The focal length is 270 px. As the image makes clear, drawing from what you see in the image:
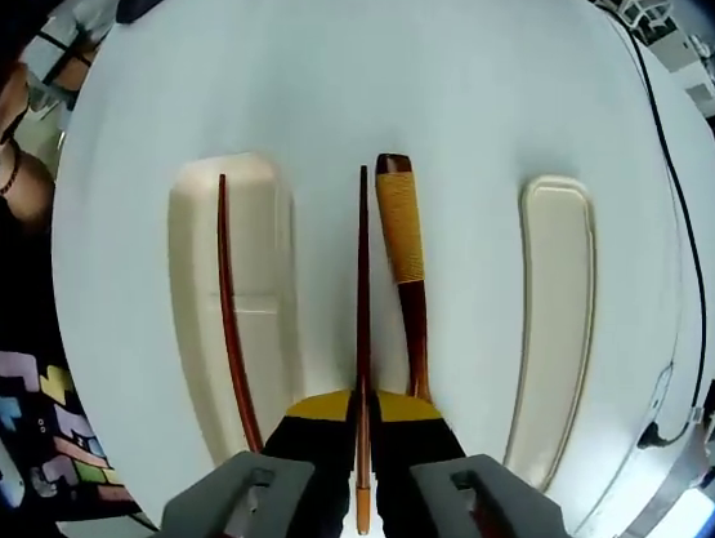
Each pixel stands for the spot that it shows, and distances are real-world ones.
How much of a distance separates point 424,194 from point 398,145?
0.084 ft

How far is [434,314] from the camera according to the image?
11.9cm

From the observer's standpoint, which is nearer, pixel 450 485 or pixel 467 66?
pixel 450 485

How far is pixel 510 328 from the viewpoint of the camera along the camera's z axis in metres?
0.120

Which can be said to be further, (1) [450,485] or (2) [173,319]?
(2) [173,319]

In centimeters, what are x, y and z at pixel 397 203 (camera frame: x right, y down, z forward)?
(1.7, -2.7, 11.0)

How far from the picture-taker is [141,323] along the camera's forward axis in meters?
0.119

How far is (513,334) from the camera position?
120 mm

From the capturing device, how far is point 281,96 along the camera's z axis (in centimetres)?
11.2

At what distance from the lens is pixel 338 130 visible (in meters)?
0.114

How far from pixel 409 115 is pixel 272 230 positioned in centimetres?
8.3

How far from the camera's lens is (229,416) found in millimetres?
120

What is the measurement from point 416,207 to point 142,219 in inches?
5.72

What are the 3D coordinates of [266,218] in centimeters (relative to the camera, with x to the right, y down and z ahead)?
(-4.0, -2.2, 11.3)

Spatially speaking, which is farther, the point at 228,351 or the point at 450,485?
the point at 228,351

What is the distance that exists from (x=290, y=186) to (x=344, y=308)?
0.059m

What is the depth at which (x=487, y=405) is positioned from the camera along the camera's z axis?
4.81 inches
